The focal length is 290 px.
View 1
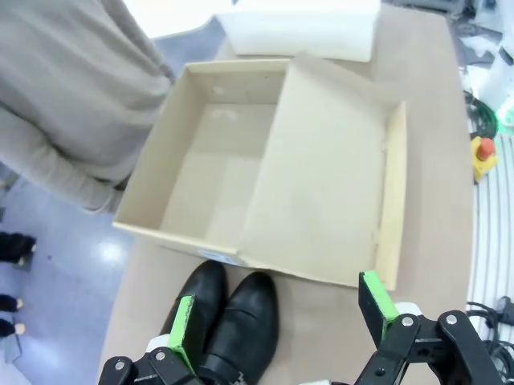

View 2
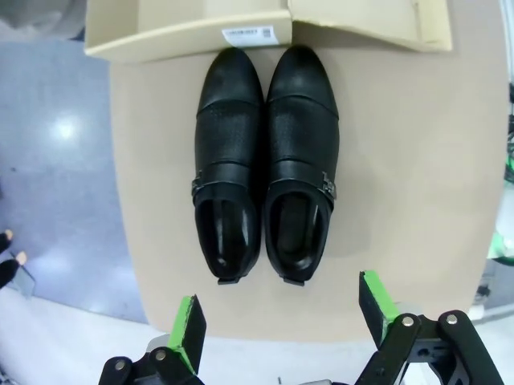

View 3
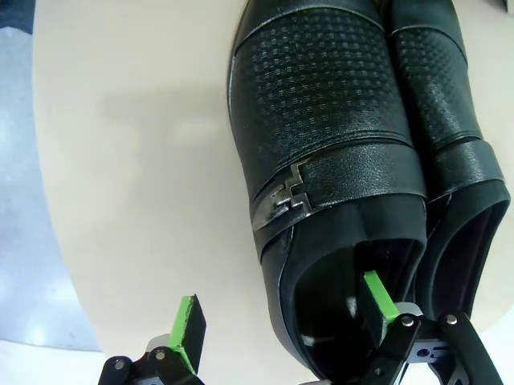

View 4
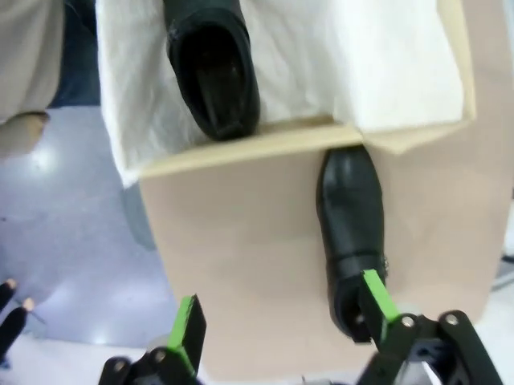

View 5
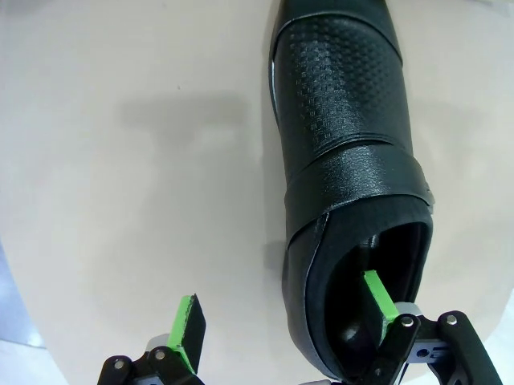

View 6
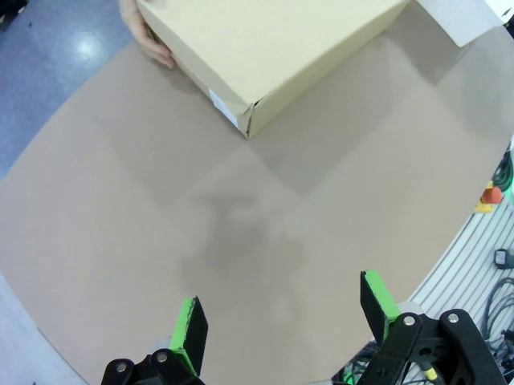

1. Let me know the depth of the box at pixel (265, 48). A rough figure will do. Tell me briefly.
I'd say 28 centimeters.
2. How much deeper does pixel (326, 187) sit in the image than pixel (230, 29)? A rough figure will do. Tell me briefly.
13 centimeters farther.
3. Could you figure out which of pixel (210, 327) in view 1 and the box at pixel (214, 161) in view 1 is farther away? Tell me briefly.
My answer is the box at pixel (214, 161) in view 1.
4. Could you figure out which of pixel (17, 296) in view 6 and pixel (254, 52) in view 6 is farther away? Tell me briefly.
pixel (17, 296) in view 6
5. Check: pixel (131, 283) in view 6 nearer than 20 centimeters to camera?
No.
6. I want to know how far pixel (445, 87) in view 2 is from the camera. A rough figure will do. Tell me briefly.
Approximately 32 centimeters.
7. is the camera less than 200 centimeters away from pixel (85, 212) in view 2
Yes.
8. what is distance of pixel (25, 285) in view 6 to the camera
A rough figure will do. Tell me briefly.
Pixel (25, 285) in view 6 sits about 36 centimeters away.
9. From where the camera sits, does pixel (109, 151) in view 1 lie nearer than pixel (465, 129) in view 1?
No.
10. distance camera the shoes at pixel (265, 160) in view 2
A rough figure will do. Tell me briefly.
I'd say 32 centimeters.
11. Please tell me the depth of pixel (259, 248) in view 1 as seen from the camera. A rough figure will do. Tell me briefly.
It's 35 centimeters away.
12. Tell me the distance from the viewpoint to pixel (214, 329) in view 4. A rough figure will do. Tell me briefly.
Approximately 45 centimeters.
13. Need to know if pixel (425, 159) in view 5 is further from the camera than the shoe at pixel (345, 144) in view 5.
Yes.
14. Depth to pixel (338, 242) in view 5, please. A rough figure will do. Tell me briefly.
About 11 centimeters.
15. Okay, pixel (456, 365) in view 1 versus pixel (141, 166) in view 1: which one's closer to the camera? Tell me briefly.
Pixel (456, 365) in view 1.
